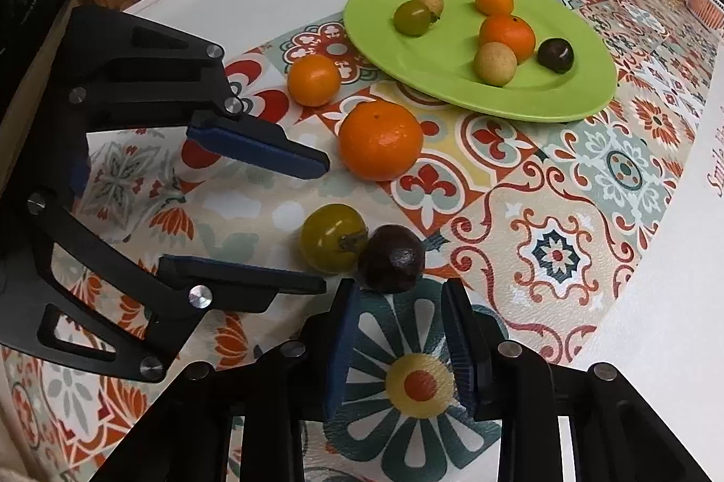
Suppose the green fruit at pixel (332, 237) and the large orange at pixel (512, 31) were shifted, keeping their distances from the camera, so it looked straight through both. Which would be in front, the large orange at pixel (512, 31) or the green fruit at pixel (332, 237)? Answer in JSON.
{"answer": "the green fruit"}
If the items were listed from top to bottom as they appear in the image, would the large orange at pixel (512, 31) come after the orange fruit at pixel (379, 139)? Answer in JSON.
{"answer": "no"}
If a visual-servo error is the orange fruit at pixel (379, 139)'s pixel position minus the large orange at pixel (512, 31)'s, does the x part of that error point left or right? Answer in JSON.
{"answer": "left"}
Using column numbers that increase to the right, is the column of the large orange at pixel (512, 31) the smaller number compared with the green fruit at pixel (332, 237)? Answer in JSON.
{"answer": "no"}
